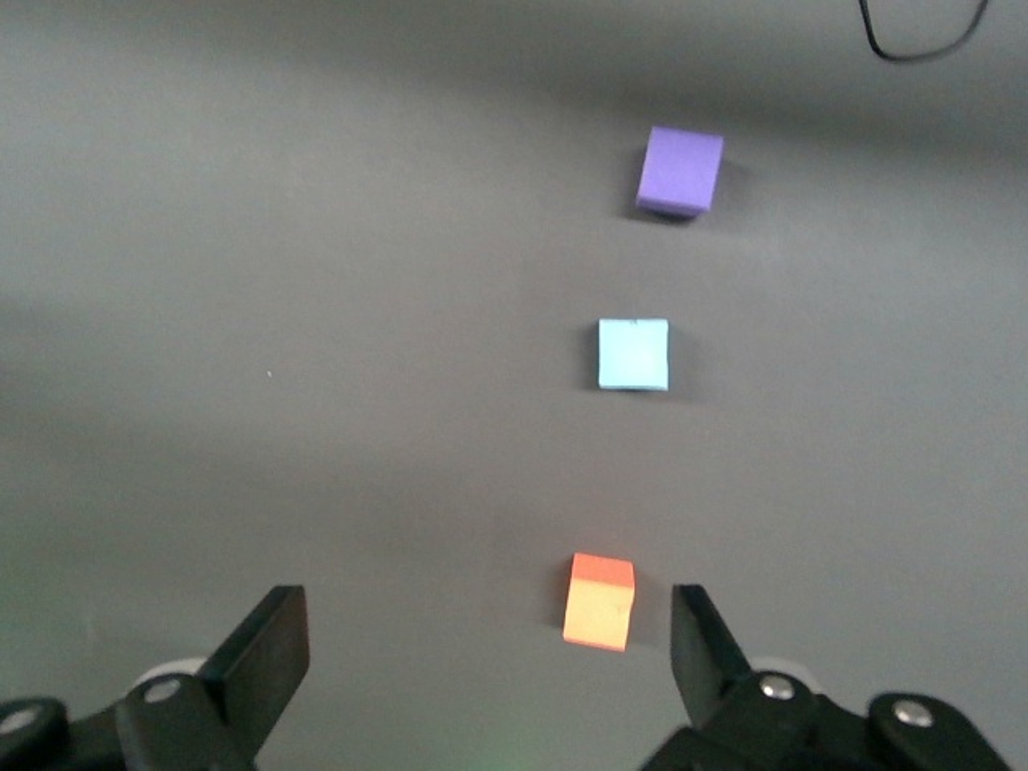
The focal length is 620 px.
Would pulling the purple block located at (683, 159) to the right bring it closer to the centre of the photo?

No

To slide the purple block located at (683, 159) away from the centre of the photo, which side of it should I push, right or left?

Left

